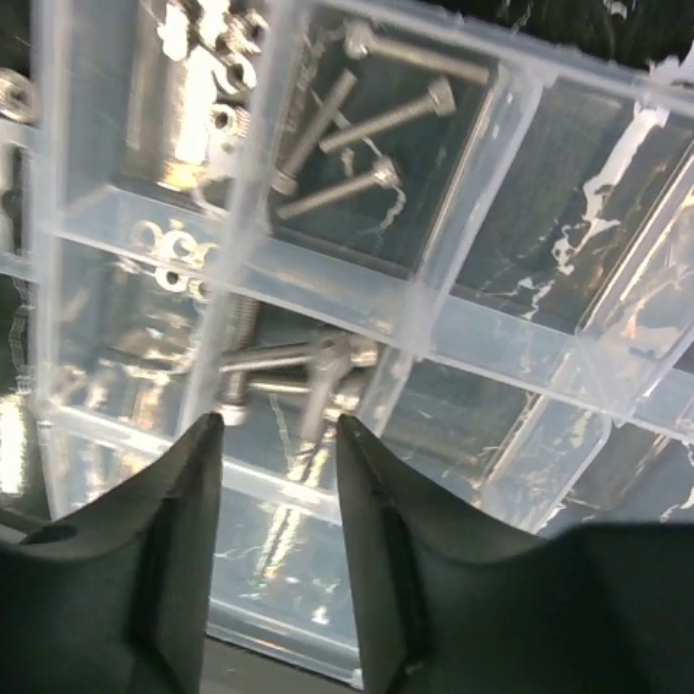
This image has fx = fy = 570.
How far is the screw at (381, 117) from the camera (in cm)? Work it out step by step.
Actual size ≈ 3.0 cm
Edge pixels: (337, 132), (451, 94)
Apparent size = sqrt((451 - 337)^2 + (132 - 94)^2) = 120 px
Depth = focal length * actual size / apparent size = 570 * 3.0 / 120 = 14.2 cm
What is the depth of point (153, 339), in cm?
20.0
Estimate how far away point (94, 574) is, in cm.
4.9
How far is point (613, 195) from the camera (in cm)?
14.8
